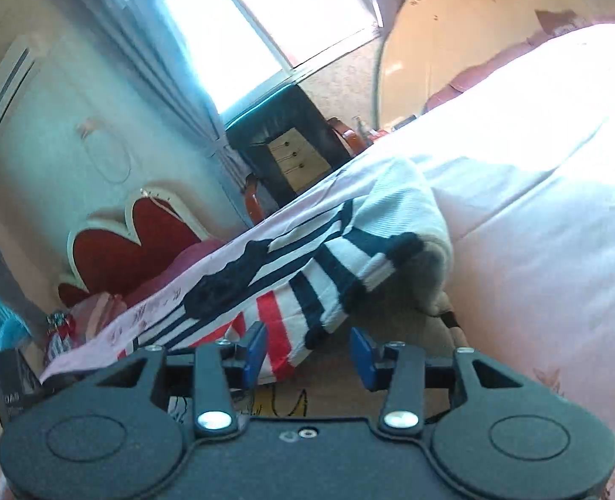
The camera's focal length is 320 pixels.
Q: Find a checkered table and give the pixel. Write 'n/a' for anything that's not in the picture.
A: n/a
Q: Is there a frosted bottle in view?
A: No
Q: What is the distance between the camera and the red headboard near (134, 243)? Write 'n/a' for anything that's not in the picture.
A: Roughly 1.78 m
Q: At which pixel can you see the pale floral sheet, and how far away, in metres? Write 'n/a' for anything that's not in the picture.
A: (550, 264), 0.15 m
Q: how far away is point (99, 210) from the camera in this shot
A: Roughly 1.73 m
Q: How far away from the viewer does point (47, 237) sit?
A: Roughly 1.81 m
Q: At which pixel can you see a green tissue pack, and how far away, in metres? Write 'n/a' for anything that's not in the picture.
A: n/a
